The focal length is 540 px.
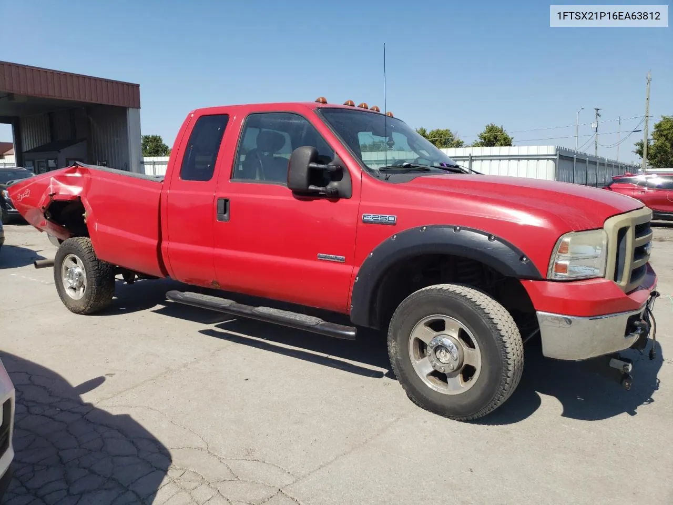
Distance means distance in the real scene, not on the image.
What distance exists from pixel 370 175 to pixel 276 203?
0.78m

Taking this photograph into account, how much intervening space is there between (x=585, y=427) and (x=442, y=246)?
1.45m

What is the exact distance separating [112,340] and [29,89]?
2092 centimetres

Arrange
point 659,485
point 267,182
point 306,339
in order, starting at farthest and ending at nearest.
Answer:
point 306,339 → point 267,182 → point 659,485

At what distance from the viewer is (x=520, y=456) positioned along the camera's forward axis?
10.0ft

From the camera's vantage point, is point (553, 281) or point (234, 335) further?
point (234, 335)

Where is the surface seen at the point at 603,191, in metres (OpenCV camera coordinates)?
(1.89, -0.43, 3.84)

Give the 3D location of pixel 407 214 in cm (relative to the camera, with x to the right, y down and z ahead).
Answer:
(46, -25, 354)

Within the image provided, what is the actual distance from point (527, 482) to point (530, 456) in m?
0.28

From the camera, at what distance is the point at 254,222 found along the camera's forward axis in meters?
4.25

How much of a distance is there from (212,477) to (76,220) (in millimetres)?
4471

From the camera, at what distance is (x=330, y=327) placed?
3869mm

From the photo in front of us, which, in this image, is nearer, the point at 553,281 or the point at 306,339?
the point at 553,281

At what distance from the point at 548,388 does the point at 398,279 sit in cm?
138

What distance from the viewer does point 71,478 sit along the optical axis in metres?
2.81

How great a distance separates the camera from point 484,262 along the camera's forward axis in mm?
3217

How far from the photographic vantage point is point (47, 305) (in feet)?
20.9

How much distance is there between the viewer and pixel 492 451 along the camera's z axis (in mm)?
3105

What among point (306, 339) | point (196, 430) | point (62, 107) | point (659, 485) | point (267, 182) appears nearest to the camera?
point (659, 485)

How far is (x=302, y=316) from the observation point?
411cm

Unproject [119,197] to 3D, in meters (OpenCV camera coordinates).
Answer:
(-2.08, -0.53, 5.19)

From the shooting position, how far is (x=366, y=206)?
3.71 metres

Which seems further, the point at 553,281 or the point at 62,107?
the point at 62,107
